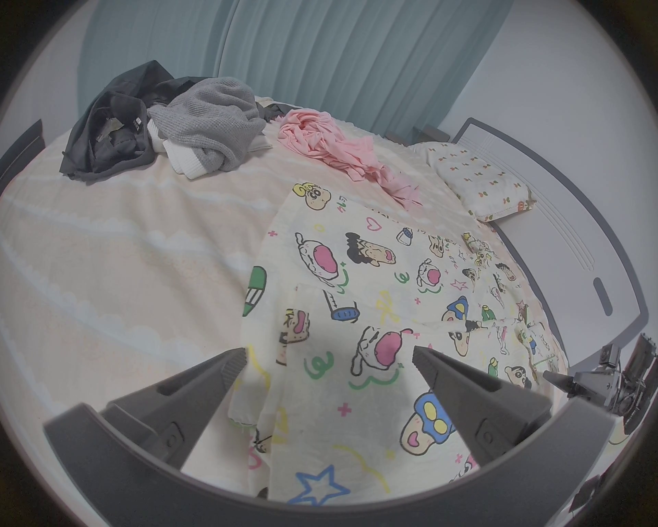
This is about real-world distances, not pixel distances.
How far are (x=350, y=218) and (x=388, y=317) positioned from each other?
0.120 metres

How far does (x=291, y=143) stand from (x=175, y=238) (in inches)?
11.55

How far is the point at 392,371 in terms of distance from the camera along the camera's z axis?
104 millimetres

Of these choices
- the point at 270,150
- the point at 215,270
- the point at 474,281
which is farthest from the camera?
the point at 270,150

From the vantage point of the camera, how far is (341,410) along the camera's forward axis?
3.09 inches

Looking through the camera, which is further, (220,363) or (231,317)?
(231,317)

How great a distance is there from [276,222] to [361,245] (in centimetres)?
9.0

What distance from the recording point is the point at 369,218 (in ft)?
0.729

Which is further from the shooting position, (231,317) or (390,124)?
(390,124)

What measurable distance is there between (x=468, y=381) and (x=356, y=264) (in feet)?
0.436

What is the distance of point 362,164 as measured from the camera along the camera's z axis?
0.301 meters

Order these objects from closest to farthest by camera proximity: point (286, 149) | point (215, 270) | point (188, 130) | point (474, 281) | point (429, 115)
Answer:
1. point (215, 270)
2. point (188, 130)
3. point (474, 281)
4. point (286, 149)
5. point (429, 115)

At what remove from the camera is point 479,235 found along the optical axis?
0.434 meters

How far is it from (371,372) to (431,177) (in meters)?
0.775

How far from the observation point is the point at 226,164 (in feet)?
0.634

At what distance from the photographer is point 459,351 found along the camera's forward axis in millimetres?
137

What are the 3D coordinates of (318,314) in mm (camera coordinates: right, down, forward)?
(-6, 34, 117)

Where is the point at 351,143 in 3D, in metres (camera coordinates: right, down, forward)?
(0.047, -0.239, 0.310)

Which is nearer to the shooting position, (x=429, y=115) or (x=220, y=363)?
(x=220, y=363)

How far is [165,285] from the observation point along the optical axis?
0.311 feet

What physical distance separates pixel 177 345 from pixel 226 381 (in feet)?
0.145

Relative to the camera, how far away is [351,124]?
0.830 meters

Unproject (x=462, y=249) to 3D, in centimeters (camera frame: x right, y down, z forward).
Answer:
(25.8, -2.6, 29.2)
